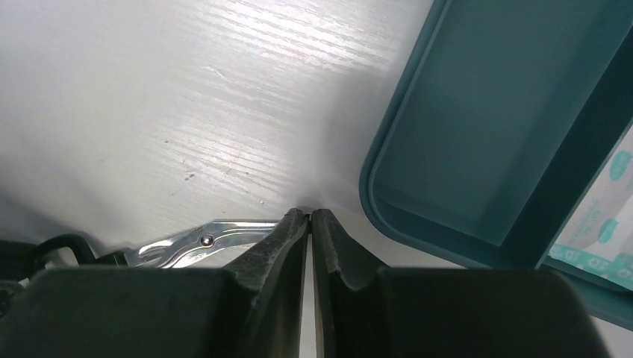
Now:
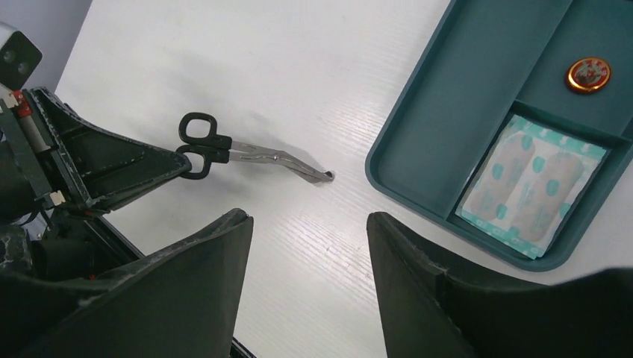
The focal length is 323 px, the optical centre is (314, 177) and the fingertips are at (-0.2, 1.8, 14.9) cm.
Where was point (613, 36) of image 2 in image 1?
out of view
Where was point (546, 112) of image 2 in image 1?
out of view
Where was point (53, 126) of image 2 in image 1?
out of view
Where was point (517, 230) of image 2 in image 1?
[629, 258]
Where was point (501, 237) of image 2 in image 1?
[600, 270]
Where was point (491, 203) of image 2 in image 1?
[595, 222]
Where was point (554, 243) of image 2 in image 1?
out of view
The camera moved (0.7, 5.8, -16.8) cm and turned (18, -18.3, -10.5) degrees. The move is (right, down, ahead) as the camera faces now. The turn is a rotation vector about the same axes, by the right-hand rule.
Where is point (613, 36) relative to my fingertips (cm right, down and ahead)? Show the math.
In image 1: out of view, so can't triangulate
Estimated depth ≈ 23.5 cm
Right of the camera ≈ 22.0 cm
Down from the camera ≈ -10.4 cm
Offset = (right, down, depth) − fingertips = (22.0, -10.4, 23.5) − (-0.2, 1.8, 14.9) = (22.2, -12.2, 8.6) cm
Would closing now pinch that exact spot? no
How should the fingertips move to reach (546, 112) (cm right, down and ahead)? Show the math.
In image 1: out of view, so can't triangulate
Estimated depth ≈ 23.3 cm
Right of the camera ≈ 17.0 cm
Down from the camera ≈ -4.8 cm
Offset = (right, down, depth) − fingertips = (17.0, -4.8, 23.3) − (-0.2, 1.8, 14.9) = (17.2, -6.6, 8.4) cm
Would closing now pinch that exact spot? no
